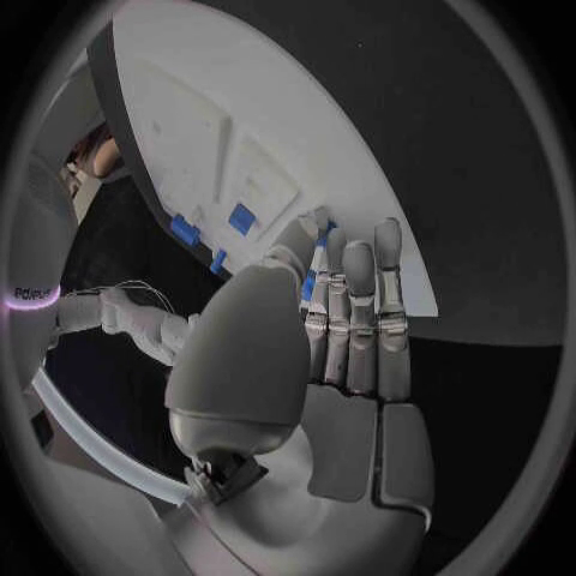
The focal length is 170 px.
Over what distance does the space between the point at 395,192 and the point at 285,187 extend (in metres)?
0.07

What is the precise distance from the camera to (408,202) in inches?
3.24

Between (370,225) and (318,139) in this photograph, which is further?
(370,225)

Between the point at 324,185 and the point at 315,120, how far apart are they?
1.45 inches

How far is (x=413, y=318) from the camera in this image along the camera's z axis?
0.560 feet

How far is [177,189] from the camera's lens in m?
0.18

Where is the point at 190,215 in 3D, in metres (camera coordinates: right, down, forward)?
(-0.157, -0.092, 0.221)

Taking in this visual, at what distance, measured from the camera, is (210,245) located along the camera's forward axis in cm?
34.0

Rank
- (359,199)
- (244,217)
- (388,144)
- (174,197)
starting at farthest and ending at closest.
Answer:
(174,197)
(244,217)
(359,199)
(388,144)

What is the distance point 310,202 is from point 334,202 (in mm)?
20

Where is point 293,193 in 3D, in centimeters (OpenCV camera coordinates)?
(0.3, -5.4, 10.9)

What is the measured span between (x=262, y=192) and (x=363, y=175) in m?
0.08

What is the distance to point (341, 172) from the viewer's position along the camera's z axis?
3.50 inches

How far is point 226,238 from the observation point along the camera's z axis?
9.85 inches

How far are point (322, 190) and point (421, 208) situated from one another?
6.8cm

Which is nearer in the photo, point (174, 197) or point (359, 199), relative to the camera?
point (359, 199)

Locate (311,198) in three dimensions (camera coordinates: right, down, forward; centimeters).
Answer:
(1.6, -5.4, 11.6)

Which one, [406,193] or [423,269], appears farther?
[423,269]

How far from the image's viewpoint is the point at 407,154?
2.47 inches

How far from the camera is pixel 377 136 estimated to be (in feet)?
0.21

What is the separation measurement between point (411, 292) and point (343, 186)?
0.11 metres

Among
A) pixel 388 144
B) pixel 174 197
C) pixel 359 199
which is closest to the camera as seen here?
pixel 388 144

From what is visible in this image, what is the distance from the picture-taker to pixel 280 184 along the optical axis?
4.23 inches
